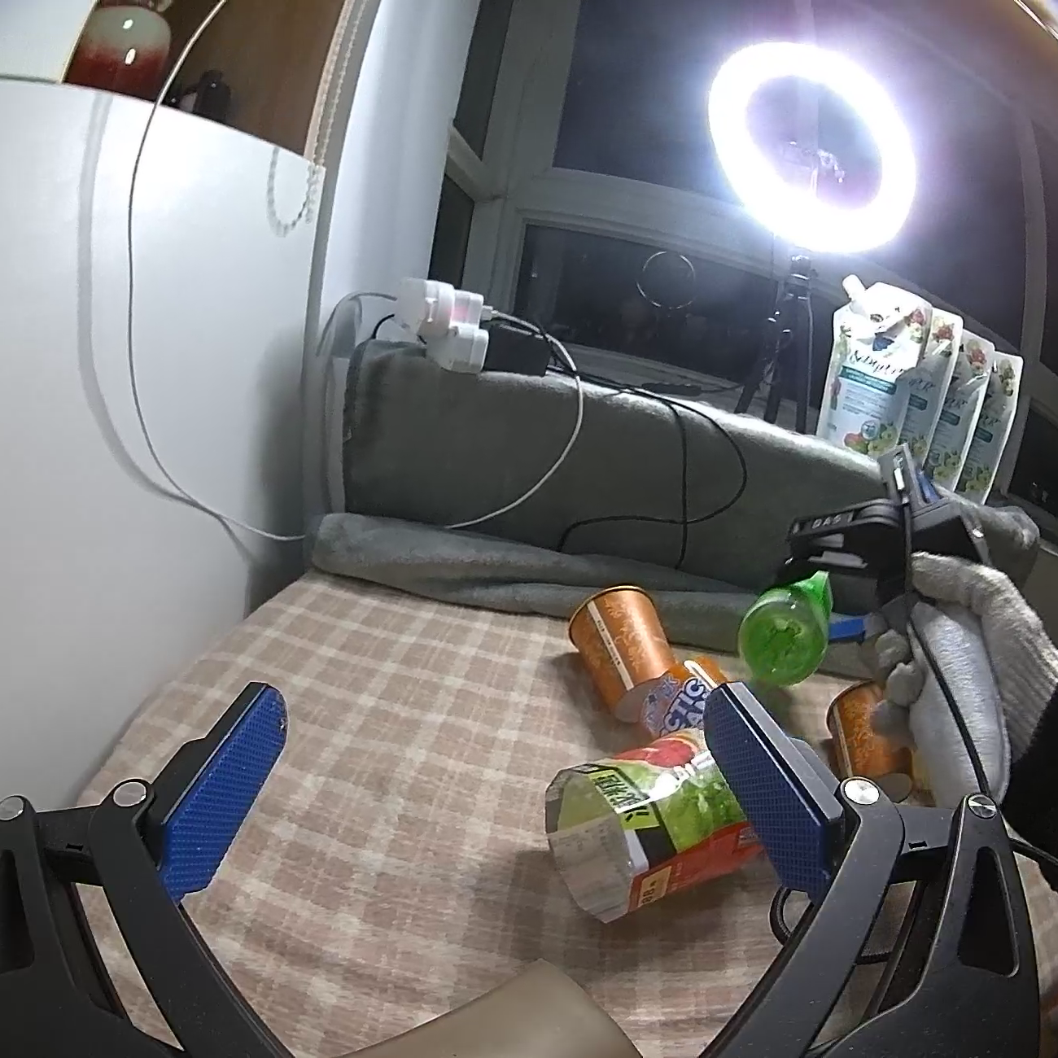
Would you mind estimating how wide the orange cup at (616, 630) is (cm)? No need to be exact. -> 6 cm
